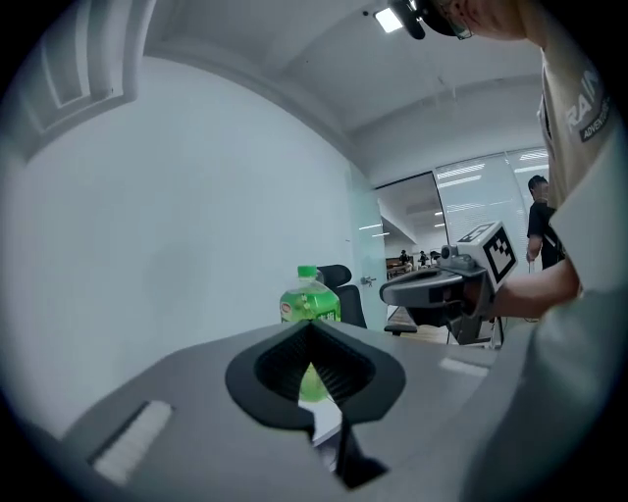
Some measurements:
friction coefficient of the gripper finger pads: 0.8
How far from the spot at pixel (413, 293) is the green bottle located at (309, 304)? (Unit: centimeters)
~13.1 centimetres

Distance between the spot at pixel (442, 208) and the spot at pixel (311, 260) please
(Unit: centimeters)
~189.1 centimetres

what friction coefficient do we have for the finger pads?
0.8

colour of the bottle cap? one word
green

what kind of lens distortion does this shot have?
strong fisheye with dark corners

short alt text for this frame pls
Gripper camera view of a drink bottle in an office

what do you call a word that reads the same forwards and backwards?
a palindrome

